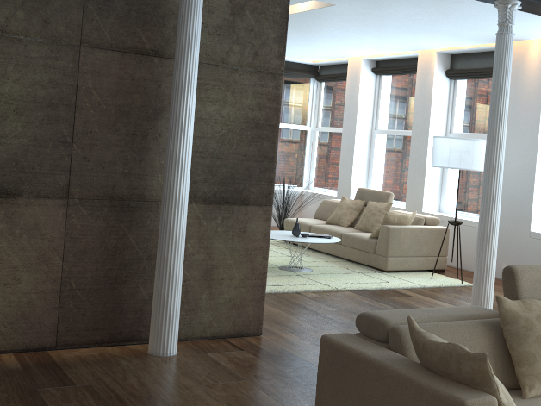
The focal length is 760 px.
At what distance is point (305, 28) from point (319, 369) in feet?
22.4

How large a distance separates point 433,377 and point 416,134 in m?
8.35

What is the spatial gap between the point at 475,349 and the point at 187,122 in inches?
97.6

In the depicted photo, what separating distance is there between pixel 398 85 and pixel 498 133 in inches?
226

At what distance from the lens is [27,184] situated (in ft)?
16.4

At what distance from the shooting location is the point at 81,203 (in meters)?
5.16

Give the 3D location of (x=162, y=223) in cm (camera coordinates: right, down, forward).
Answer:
(-72, 14, 518)

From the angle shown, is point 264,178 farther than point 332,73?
No

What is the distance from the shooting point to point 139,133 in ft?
17.4

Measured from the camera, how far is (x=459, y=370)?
298 cm

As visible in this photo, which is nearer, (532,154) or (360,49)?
(532,154)

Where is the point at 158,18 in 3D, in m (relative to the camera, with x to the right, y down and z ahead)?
(-0.78, -1.27, 5.27)

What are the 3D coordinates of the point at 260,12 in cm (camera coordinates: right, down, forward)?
(-7, -142, 563)

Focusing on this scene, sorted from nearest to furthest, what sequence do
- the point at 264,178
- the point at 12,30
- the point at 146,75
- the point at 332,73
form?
1. the point at 12,30
2. the point at 146,75
3. the point at 264,178
4. the point at 332,73

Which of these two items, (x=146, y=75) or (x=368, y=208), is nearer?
(x=146, y=75)

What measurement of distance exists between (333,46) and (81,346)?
720 cm

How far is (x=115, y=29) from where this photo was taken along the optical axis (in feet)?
16.9

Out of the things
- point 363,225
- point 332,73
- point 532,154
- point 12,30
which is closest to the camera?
point 12,30

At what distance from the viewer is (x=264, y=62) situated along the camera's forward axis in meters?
5.69

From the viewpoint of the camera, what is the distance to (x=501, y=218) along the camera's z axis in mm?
9611

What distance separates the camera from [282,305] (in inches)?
280

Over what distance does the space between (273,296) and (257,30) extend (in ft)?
9.37

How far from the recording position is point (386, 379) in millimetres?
3219
